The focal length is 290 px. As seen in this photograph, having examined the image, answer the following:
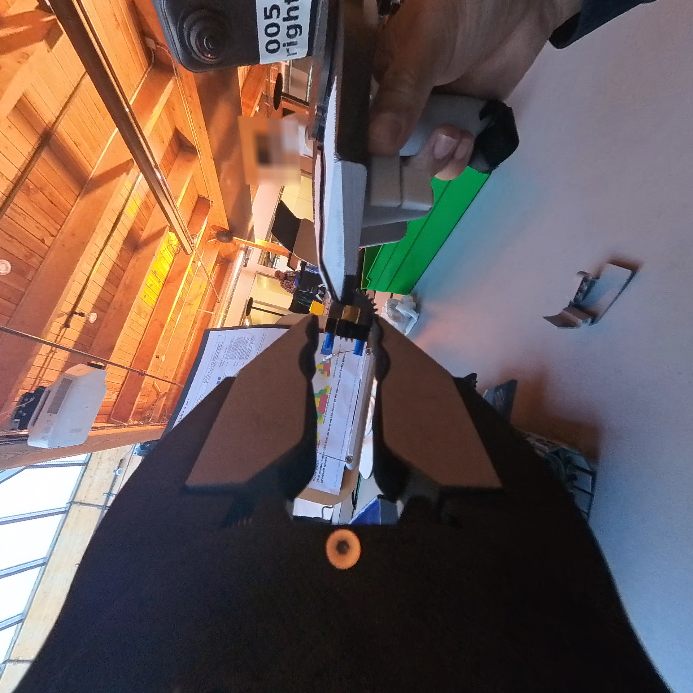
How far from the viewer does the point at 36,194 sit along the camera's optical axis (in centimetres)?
272.2

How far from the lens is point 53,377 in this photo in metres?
3.380

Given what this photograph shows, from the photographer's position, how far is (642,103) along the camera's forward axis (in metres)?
0.223

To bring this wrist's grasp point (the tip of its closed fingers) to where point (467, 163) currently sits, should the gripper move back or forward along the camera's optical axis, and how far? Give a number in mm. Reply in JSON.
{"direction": "forward", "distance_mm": 38}

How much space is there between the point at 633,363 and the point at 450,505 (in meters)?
0.204

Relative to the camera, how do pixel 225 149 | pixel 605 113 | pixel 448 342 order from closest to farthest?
pixel 605 113
pixel 448 342
pixel 225 149

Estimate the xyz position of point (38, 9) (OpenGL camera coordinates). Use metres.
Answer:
(-2.370, 2.595, -2.237)

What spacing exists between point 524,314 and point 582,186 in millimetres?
119

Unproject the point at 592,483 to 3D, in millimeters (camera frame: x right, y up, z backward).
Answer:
(159, -89, -188)

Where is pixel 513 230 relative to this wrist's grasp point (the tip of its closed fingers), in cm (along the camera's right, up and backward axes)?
(19.3, 11.9, -18.3)

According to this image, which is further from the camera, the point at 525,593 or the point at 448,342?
the point at 448,342

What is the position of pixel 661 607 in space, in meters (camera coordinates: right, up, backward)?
(0.158, -0.131, -0.146)

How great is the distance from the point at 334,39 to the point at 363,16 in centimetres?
2.1

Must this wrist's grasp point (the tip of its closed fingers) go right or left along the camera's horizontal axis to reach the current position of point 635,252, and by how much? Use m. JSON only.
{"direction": "right", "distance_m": 0.200}

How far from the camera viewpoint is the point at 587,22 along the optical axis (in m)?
0.149

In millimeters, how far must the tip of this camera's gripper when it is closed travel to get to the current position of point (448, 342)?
299

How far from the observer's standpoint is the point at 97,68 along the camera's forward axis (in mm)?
2521

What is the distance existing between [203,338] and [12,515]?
5.833 m

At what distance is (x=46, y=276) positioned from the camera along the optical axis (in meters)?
2.941

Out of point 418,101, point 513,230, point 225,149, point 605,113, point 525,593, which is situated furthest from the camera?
point 225,149

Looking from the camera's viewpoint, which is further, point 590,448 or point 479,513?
point 590,448

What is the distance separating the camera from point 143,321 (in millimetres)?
4872

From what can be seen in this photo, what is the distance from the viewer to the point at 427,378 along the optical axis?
0.306 ft

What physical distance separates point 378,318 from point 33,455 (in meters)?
3.888

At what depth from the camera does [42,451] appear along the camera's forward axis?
2.701 metres

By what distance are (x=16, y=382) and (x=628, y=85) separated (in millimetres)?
4213

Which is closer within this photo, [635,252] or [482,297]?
[635,252]
